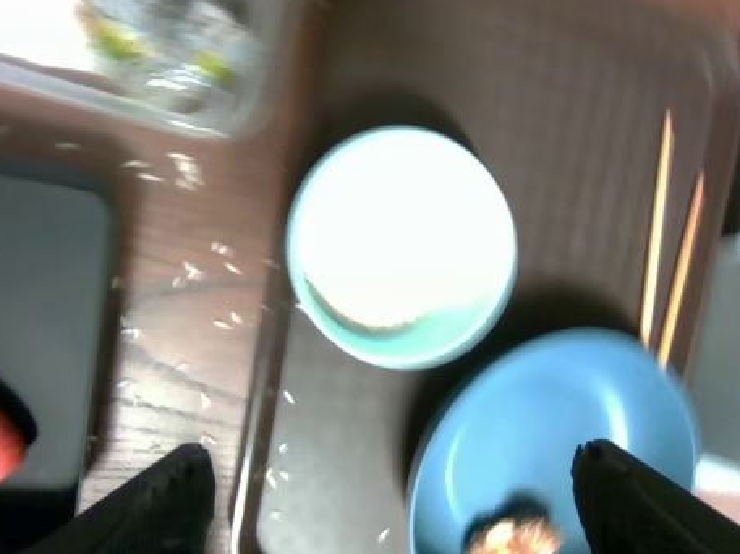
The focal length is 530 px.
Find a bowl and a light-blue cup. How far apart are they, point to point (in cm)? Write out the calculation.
Bowl: at (400, 224), depth ≈ 30.1 cm
Light-blue cup: at (397, 157), depth ≈ 27.1 cm
Difference across the image ≈ 3.1 cm
Depth difference = 30.1 - 27.1 = 3.0 cm
Total distance = sqrt(difference across the image^2 + depth difference^2) = sqrt(3.1^2 + 3.0^2) = 4.3 cm
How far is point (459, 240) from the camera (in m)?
0.312
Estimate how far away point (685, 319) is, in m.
0.375
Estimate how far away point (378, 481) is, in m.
0.329
